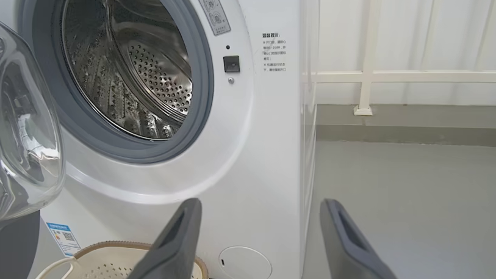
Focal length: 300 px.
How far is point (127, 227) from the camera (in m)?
0.602
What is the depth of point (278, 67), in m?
0.366
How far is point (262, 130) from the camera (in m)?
0.414
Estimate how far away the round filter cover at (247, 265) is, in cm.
57.7
